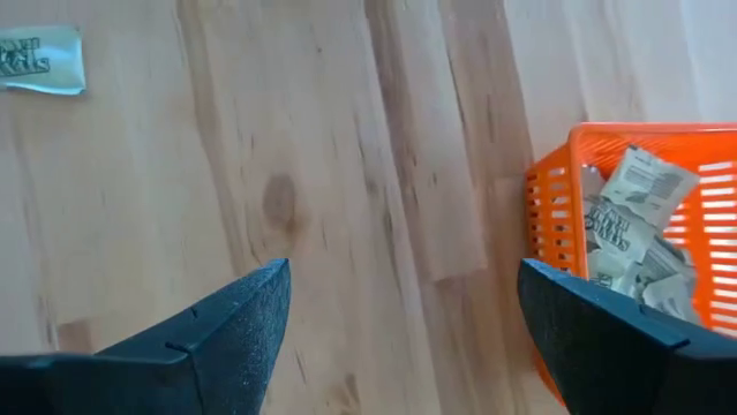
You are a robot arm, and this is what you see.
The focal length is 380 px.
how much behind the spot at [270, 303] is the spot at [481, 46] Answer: 0.137m.
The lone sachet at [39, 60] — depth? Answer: 0.178m.
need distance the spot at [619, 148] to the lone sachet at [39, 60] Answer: 0.290m.
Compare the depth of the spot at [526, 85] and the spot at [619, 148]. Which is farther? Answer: The spot at [526, 85].
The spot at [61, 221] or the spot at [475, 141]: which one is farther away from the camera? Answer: The spot at [475, 141].
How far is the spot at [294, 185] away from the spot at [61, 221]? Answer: 0.112m.
